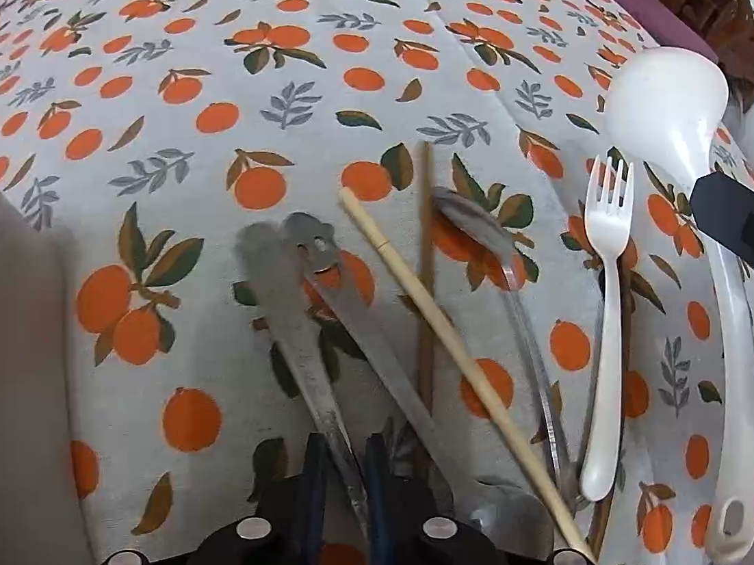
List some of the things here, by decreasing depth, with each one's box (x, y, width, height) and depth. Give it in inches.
1. white plastic fork: [580, 157, 55, 345], 6.6 in
2. metal spoon: [434, 187, 143, 321], 6.3 in
3. wooden chopstick: [413, 142, 22, 337], 5.7 in
4. wooden chopstick: [588, 267, 46, 294], 5.1 in
5. metal spoon: [466, 478, 88, 82], 4.9 in

